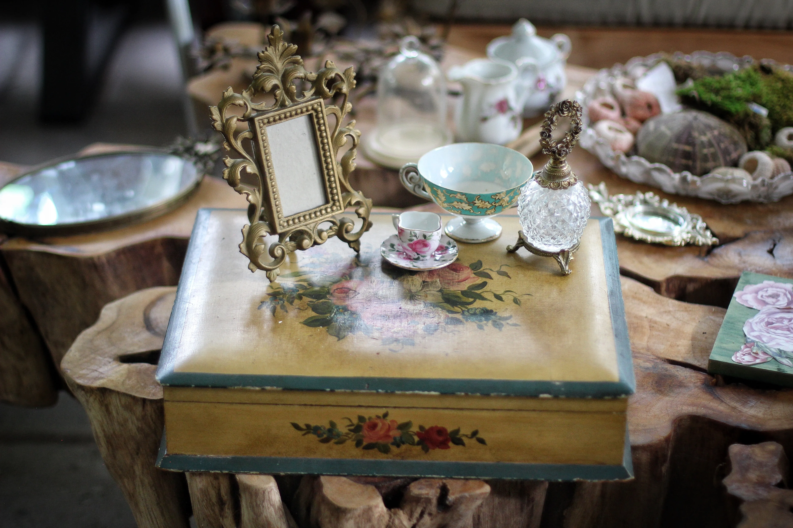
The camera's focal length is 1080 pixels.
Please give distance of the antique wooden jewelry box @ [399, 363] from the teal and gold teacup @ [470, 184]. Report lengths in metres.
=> 0.210 m
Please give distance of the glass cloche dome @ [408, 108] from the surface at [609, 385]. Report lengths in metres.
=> 0.574 m
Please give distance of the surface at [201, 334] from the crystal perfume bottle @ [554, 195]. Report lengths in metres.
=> 0.293 m
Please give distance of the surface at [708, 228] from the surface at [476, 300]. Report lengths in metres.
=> 0.308 m
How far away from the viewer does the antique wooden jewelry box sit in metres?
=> 0.786 m
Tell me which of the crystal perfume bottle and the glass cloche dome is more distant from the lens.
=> the glass cloche dome
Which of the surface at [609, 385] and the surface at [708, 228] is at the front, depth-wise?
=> the surface at [609, 385]
